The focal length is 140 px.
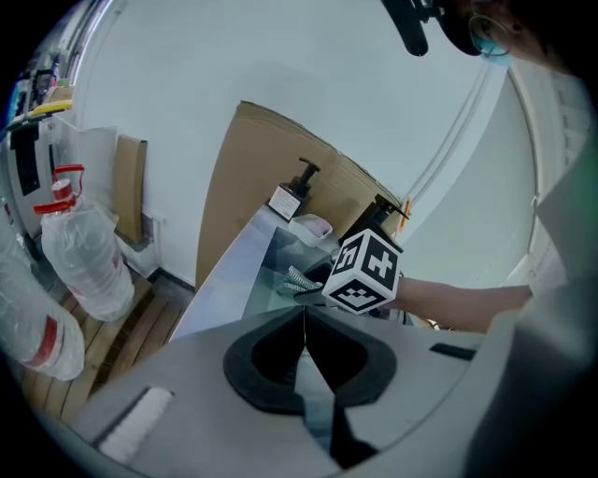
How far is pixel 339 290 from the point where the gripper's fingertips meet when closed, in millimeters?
65

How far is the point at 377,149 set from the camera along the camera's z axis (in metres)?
0.339

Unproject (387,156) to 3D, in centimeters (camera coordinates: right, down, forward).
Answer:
(25.7, -24.1, 34.6)

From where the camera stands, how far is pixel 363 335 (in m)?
0.061

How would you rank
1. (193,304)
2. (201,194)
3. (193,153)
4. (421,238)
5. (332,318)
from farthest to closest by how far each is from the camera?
(421,238), (201,194), (193,153), (193,304), (332,318)

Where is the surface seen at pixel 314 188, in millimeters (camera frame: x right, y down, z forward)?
(39, -140, 385)

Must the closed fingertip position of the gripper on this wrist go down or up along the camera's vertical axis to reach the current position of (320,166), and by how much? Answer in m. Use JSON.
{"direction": "up", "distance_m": 0.246}

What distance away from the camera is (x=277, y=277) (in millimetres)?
326

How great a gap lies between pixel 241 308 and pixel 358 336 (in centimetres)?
11.7

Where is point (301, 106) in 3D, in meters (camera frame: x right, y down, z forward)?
(0.002, -0.343, 0.292)

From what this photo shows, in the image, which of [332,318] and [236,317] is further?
[236,317]

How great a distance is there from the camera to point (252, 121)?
0.306 metres

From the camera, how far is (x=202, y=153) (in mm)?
353

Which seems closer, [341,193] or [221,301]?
[221,301]

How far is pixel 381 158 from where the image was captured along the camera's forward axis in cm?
35.0

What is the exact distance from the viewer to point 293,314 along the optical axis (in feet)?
0.294

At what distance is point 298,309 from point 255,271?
0.099 m

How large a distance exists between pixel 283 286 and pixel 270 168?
12.24 inches

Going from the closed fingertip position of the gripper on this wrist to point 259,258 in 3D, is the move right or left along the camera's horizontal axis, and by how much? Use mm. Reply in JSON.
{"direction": "left", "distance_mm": 67}

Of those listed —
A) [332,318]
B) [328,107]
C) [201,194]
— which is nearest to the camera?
[332,318]

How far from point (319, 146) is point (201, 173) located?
0.380 m

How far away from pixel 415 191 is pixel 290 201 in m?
0.428

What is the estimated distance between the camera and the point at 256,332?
65 mm

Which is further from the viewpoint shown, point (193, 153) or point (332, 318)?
point (193, 153)

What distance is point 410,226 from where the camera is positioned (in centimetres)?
43.8

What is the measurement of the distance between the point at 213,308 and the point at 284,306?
207mm

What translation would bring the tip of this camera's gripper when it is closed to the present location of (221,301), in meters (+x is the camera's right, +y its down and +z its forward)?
(-0.088, 0.011, 0.015)
